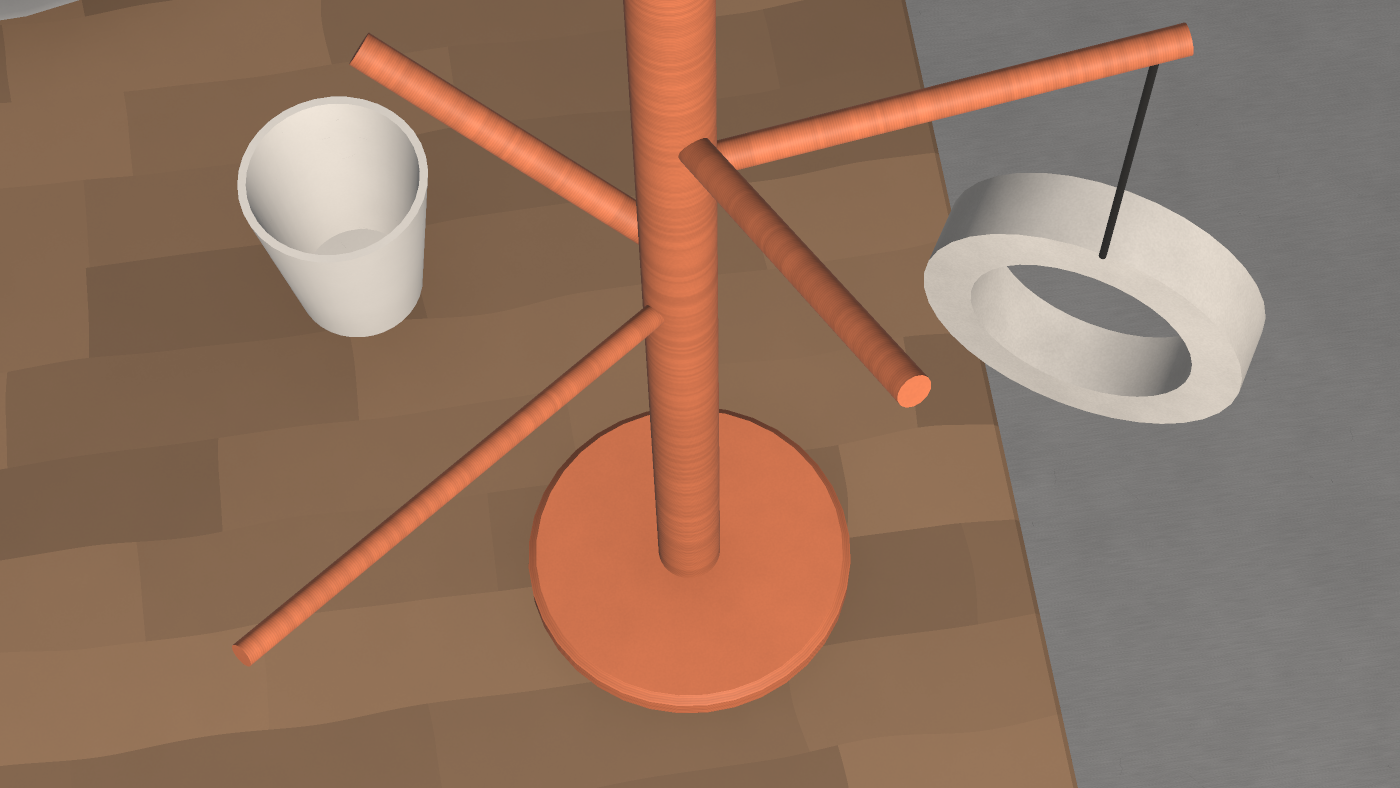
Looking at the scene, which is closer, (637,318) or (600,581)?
(637,318)

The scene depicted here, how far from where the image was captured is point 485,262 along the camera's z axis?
1.030m

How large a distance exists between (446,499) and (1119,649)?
45.26 inches

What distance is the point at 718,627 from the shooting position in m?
0.951

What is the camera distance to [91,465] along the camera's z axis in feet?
3.265

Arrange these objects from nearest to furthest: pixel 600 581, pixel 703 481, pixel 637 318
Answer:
pixel 637 318 < pixel 703 481 < pixel 600 581

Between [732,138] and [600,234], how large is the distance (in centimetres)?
32.8

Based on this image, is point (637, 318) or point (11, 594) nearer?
point (637, 318)

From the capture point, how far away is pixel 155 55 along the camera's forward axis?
3.516 feet

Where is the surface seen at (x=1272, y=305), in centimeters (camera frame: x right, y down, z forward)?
(41.4, -6.4, 192.0)

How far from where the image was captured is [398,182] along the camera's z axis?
3.263 feet

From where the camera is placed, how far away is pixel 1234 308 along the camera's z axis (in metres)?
0.833

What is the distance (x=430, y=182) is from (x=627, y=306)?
9.6cm

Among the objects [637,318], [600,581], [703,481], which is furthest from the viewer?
[600,581]

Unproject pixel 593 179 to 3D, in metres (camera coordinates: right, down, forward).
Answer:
(-0.030, -0.060, 0.744)

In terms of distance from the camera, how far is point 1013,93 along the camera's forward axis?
0.708 m

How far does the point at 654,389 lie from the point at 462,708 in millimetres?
187

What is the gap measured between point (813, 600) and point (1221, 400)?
0.172 meters

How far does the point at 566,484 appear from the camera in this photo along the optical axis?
0.975 metres

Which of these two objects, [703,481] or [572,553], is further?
[572,553]

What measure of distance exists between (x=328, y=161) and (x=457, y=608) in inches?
6.88

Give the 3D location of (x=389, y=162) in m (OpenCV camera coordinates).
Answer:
(-0.116, -0.086, 0.988)

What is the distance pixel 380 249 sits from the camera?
0.943m
